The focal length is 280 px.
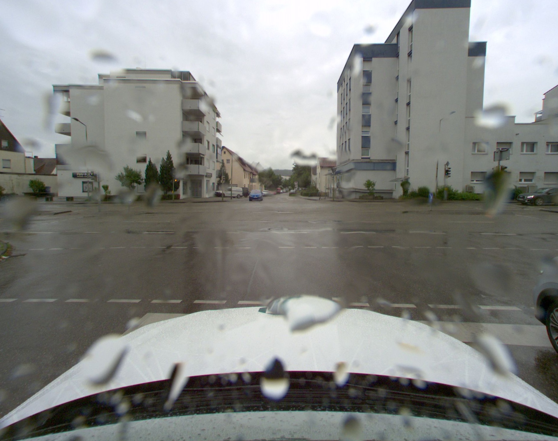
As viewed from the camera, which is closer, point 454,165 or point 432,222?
point 432,222

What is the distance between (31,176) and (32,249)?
41.1 meters

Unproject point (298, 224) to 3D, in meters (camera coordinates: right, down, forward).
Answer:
(1.03, 0.16, 14.97)

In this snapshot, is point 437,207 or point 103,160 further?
point 103,160

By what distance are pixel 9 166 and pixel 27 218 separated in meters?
31.3

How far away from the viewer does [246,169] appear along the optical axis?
225ft

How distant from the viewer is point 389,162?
36163 millimetres

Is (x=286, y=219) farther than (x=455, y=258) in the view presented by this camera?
Yes

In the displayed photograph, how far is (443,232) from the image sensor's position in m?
12.1

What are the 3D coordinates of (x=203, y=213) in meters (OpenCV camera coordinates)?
(-5.53, -0.58, 20.69)

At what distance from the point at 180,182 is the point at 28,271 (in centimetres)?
3022

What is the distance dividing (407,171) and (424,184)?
8.44 feet

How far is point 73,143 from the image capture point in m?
36.8

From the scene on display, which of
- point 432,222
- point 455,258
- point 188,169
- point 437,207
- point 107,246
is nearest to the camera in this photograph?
point 455,258

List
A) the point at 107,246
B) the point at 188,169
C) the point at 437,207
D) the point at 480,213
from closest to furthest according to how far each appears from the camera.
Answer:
the point at 107,246, the point at 480,213, the point at 437,207, the point at 188,169

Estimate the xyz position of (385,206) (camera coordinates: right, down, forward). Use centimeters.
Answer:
(899, -119, 2383)

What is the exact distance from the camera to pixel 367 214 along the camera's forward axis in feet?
61.7

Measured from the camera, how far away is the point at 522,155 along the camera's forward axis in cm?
3089

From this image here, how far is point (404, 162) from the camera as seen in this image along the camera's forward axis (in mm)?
32947

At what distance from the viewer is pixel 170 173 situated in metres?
33.3

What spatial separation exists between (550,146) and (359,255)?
123 feet

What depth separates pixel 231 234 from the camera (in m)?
12.2

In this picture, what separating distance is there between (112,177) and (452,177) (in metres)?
40.2
